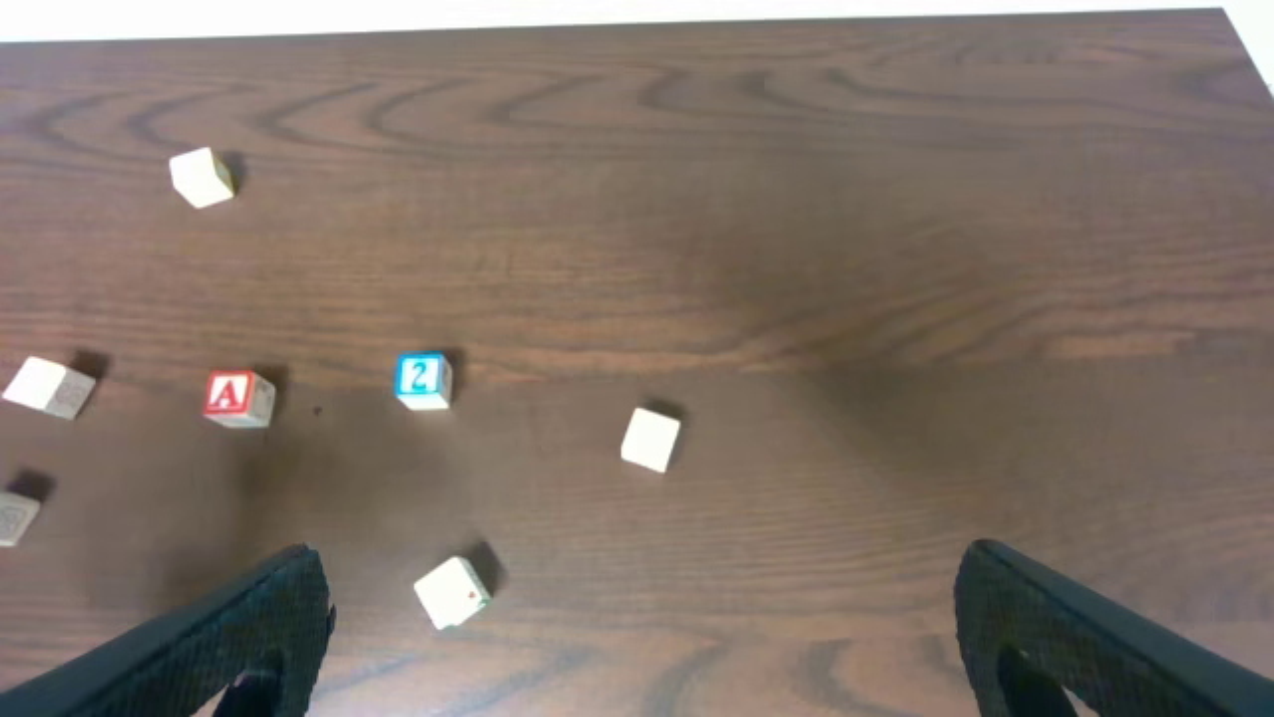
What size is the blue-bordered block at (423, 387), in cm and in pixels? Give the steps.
True span ≈ 3.8 cm
Opposite edges: (423, 353), (423, 409)
Span in pixels = 409 - 353 = 56 px
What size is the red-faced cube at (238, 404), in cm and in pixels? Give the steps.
True span ≈ 3.7 cm
Opposite edges: (238, 371), (238, 427)
Span in pixels = 427 - 371 = 56 px
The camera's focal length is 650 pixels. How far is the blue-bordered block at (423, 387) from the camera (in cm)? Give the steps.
Depth = focal length · true span / span in pixels = 650 · 3.8 / 56 = 44.1 cm
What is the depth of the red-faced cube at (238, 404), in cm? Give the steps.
Depth = focal length · true span / span in pixels = 650 · 3.7 / 56 = 42.9 cm
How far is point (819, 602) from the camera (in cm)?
40.7
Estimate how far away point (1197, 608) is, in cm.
40.7
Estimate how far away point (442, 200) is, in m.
0.52
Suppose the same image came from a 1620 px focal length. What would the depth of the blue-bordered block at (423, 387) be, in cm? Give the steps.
Depth = focal length · true span / span in pixels = 1620 · 3.8 / 56 = 109.9 cm
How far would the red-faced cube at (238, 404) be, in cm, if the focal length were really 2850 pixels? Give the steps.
Depth = focal length · true span / span in pixels = 2850 · 3.7 / 56 = 188.3 cm
